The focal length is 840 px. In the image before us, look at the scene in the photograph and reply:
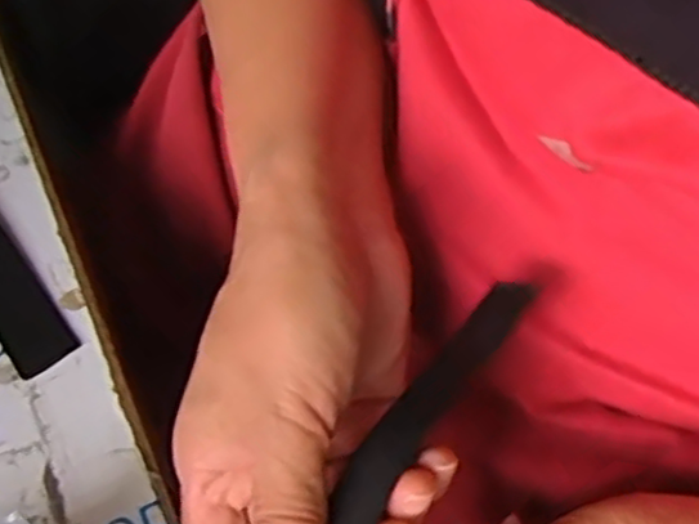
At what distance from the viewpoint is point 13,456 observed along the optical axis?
0.306m

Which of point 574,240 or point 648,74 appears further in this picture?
point 574,240

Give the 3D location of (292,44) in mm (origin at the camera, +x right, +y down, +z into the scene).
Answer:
(-18, -70, 277)

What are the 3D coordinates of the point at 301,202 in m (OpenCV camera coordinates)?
(-0.014, -0.018, 0.254)

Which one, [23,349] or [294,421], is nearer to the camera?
[294,421]

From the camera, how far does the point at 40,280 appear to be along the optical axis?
0.343 m

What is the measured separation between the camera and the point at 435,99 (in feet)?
0.915

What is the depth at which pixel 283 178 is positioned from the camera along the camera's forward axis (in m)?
0.258

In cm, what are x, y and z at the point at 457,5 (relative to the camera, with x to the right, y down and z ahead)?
(3.2, -7.5, 24.8)

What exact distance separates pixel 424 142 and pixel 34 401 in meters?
0.171

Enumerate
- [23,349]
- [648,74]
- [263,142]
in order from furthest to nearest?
[23,349]
[263,142]
[648,74]

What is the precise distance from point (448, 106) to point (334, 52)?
4.2 centimetres

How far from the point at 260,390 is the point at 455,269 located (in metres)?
0.092

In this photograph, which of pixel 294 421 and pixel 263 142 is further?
pixel 263 142

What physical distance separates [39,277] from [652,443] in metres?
0.244

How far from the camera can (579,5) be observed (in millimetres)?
217

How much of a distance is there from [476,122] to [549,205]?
0.035 metres

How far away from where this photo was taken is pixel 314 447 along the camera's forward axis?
0.791 feet

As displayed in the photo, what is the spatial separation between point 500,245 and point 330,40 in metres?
0.089

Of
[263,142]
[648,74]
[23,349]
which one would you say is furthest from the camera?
[23,349]

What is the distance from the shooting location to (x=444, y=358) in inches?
10.31

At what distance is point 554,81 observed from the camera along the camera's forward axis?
236mm

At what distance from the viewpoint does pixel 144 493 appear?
29.5 cm
